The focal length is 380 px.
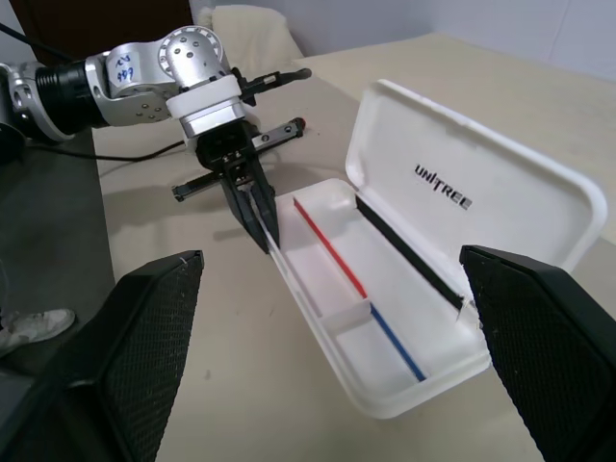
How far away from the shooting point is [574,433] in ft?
0.201

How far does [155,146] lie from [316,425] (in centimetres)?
37.7

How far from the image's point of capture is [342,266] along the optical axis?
27.3cm

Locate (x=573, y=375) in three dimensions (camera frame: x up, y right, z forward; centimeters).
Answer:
(-2.4, 4.5, 6.2)

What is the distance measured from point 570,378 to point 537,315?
1.2 cm

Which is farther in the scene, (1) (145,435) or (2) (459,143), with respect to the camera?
(2) (459,143)

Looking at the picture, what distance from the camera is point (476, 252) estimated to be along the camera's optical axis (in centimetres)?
9.7

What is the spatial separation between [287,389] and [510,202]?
163 mm

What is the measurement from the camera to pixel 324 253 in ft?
0.957

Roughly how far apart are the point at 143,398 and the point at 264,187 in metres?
0.242

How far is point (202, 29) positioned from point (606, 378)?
33.7 cm

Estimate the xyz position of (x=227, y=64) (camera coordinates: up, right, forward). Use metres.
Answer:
(0.132, -0.061, 0.305)

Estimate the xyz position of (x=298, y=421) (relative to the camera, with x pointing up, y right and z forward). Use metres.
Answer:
(-0.100, -0.002, 0.196)

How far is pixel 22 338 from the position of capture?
3.379 ft

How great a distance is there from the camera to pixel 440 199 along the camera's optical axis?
0.255 meters

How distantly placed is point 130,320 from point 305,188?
0.289 meters

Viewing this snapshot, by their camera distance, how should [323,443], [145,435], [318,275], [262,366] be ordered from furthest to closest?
[318,275] > [262,366] > [323,443] > [145,435]

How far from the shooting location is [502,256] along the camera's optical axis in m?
0.088

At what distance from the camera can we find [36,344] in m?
1.060

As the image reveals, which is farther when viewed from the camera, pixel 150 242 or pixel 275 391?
pixel 150 242

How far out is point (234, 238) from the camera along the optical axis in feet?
1.025

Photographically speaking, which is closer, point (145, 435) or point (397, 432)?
point (145, 435)

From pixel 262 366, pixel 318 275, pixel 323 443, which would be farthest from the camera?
pixel 318 275
